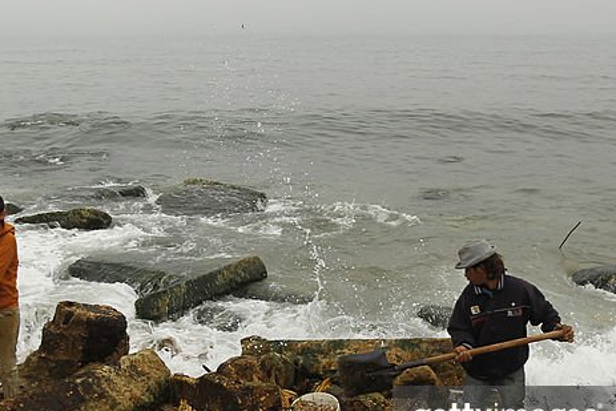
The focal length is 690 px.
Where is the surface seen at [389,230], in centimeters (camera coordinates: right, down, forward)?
(174, 60, 1530)

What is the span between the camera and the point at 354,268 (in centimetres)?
1282

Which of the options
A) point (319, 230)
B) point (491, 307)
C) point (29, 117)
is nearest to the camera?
point (491, 307)

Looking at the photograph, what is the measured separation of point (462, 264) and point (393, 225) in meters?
10.6

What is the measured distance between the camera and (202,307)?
1015 centimetres

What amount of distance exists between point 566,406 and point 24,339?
6.65 meters

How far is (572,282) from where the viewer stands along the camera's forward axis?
12.2 metres

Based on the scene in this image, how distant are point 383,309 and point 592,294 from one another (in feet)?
11.4

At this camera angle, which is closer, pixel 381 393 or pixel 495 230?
pixel 381 393

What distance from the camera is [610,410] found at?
21.9ft

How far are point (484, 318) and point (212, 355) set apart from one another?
4242mm

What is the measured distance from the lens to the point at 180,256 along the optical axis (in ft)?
42.4

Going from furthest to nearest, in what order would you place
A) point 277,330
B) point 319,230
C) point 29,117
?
point 29,117, point 319,230, point 277,330

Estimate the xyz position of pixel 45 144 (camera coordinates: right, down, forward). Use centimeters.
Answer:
(-994, -226, 2595)

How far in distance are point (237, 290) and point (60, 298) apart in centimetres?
275

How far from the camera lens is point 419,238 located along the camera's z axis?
14.8 metres

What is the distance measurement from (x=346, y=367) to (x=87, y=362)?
269cm

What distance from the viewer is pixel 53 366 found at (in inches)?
267

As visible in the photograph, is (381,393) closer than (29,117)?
Yes

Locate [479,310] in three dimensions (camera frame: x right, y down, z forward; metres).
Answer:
(1.34, 0.84, 5.47)

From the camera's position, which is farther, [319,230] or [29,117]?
[29,117]

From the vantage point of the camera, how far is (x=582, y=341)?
31.1 ft

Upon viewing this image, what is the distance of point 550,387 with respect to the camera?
25.7 feet
